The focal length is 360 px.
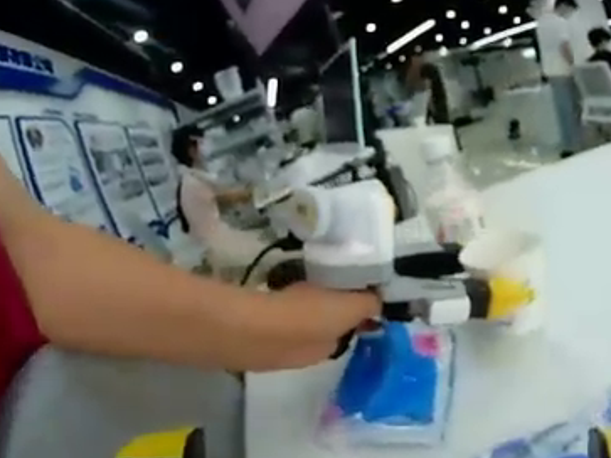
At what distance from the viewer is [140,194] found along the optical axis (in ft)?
10.400

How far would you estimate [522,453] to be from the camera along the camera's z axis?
0.162m

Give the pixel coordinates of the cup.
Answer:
(509, 255)

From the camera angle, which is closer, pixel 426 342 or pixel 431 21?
pixel 426 342

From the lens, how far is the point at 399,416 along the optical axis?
0.219 m

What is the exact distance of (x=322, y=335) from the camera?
25.5 centimetres

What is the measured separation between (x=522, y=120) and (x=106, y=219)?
486.3 cm

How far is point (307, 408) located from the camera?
0.308 meters

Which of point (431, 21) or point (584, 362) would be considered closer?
point (584, 362)

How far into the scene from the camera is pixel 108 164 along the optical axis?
2.675 m

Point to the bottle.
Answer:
(448,204)

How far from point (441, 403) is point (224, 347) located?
16.8cm

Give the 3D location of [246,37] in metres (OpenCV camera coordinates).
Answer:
(-0.217, -0.603, 1.013)

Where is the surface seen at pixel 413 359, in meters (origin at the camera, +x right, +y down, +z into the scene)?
(0.092, 0.114, 0.287)

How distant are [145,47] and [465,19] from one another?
175.41 inches

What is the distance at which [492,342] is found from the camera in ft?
0.912

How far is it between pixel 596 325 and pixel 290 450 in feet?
0.970

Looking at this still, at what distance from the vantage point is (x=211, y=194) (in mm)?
1750

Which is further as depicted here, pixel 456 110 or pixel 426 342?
pixel 456 110
